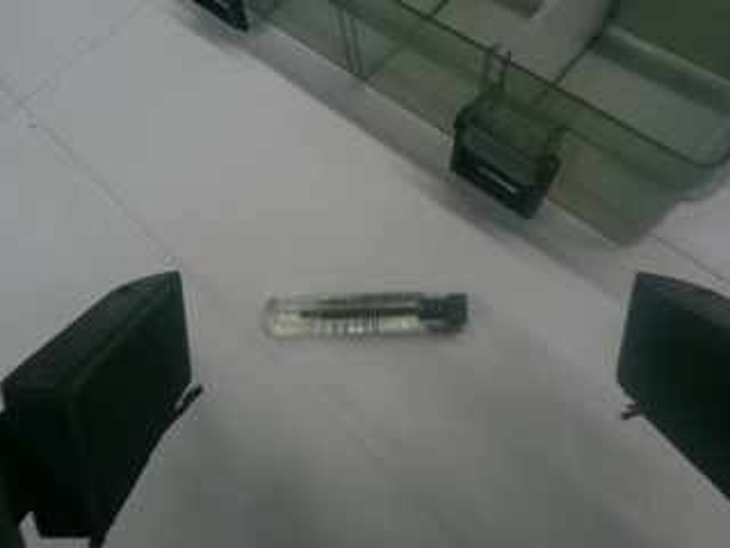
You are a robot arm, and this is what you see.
<question>How far off is the spot at 169,55 from whoever took this picture?</question>
<answer>Close to 177 millimetres.</answer>
<question>Could you estimate how far the spot at 466,332 is from the camera?</question>
<answer>Somewhere near 131 millimetres.</answer>
<question>From where this photo was taken, how far away is the spot at 347,501?</question>
<answer>I'd estimate 120 millimetres.</answer>
<question>As seen in the photo, which lies farther from the camera: the spot at 117,309 or the spot at 215,361?</question>
<answer>The more distant is the spot at 215,361.</answer>
<question>How far off is the spot at 619,327 from whoever took this picture?</question>
<answer>I'd estimate 127 millimetres.</answer>
<question>what is distance between the spot at 628,288 and the spot at 117,309</question>
<answer>That's roughly 120 millimetres.</answer>
